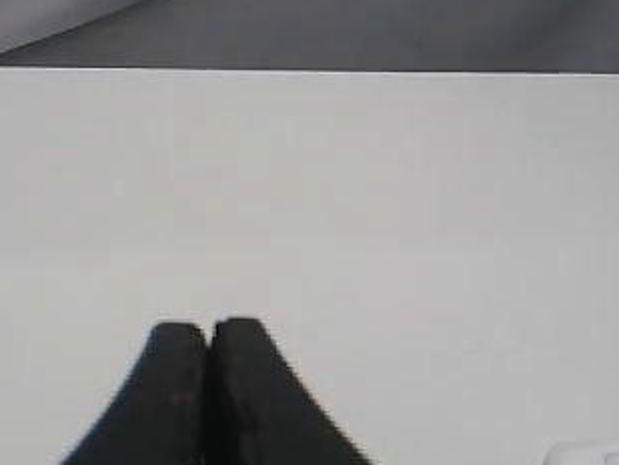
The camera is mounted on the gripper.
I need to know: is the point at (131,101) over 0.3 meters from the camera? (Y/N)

Y

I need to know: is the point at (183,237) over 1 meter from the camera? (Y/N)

N

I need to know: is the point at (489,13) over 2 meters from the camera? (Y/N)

N

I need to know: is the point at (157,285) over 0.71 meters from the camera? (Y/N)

N

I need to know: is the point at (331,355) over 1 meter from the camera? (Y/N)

N

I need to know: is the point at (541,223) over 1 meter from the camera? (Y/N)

N

